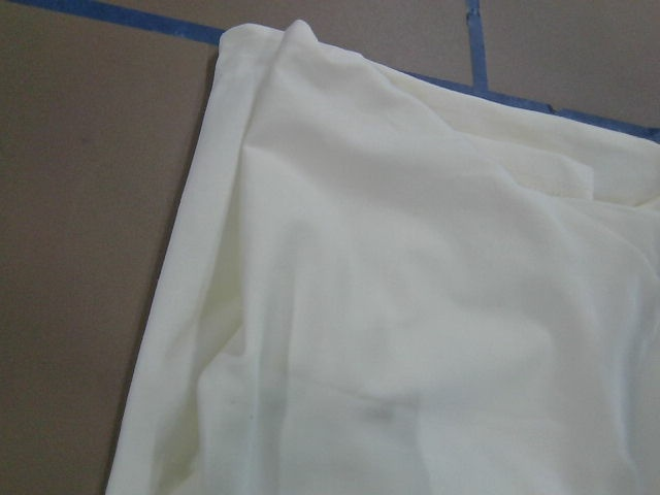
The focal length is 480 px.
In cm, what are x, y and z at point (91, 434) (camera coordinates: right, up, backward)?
(-8.8, -6.8, -17.6)

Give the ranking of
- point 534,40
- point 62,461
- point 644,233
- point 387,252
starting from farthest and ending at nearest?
1. point 534,40
2. point 644,233
3. point 387,252
4. point 62,461

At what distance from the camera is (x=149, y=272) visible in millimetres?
197

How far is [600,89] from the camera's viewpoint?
1.008 feet

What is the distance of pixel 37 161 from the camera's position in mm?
196

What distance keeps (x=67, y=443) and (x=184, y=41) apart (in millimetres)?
181

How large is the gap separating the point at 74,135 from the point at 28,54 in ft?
0.142

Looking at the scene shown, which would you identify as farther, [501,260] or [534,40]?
[534,40]

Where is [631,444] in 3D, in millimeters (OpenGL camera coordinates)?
(149, -97, -236)

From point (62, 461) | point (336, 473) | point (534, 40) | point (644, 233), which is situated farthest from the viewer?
point (534, 40)

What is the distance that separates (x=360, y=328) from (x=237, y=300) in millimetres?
55

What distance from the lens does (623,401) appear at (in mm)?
242

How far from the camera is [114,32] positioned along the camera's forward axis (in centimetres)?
22.1

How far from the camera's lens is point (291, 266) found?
0.212 meters

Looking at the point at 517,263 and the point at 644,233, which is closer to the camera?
the point at 517,263

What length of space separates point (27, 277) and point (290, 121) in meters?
0.130

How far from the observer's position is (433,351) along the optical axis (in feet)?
0.707

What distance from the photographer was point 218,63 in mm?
229

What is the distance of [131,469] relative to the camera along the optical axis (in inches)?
6.91

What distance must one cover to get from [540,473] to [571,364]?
0.181ft

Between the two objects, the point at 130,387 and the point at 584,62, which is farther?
the point at 584,62

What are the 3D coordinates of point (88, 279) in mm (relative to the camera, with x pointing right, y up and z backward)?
(-96, -12, -190)
